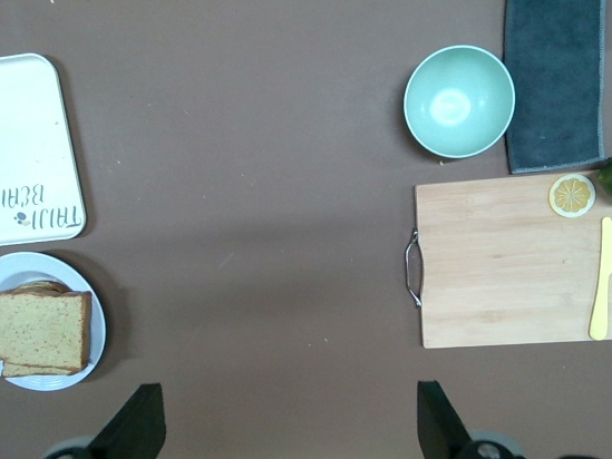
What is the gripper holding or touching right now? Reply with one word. Nothing
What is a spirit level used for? It is used to check whether a surface is perfectly horizontal or vertical.
Tell me which of the spot at x=6, y=429 and the spot at x=7, y=66 is more distant from the lens. Reply in plain English. Depth comparison of the spot at x=6, y=429 and the spot at x=7, y=66: the farther is the spot at x=6, y=429.
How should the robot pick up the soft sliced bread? Gently, without squeezing it
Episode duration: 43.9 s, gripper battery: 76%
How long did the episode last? The episode lasted 43.9 seconds.
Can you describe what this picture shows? A brown surface seen from above holds a plate of bread slices, a white tray with writing on it, a light green bowl, a dark blue cloth, and a wooden cutting board with a lemon slice and a yellow knife.
distance camera the plate at x=1, y=276
Give it in cm. Reply in plain English. The camera is separated from the plate at x=1, y=276 by 66.2 centimetres.
